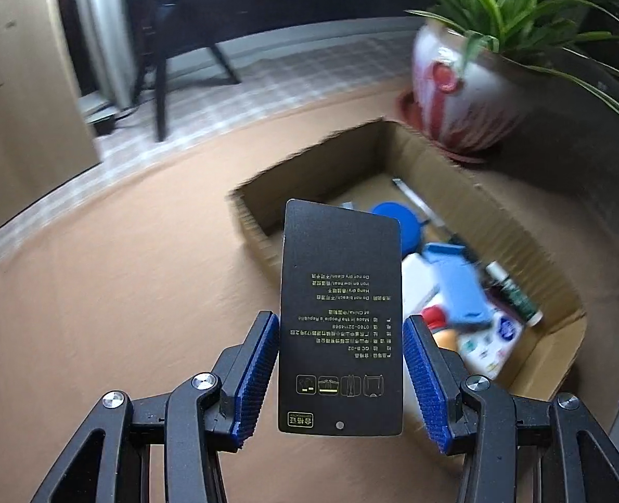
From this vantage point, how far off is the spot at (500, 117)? 27.5 cm
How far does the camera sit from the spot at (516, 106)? 25.9 cm
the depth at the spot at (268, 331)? 11.1 cm
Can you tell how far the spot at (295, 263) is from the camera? 13.1 cm
